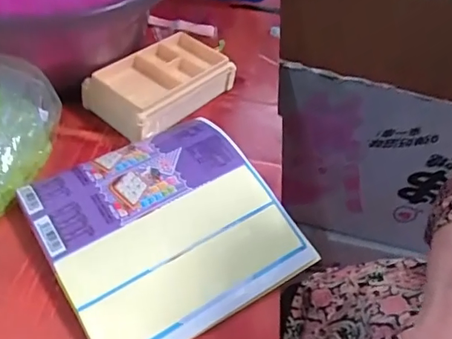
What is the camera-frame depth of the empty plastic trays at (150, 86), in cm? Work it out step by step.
Edges: (98, 116), (224, 54)
True size across the line of sight: about 13.8 cm
Size in the image = sqrt((224 - 98)^2 + (116 - 54)^2) = 140 px
Focal length: about 470 px
Distance = focal length * true size / size in the image = 470 * 13.8 / 140 = 46.3 cm
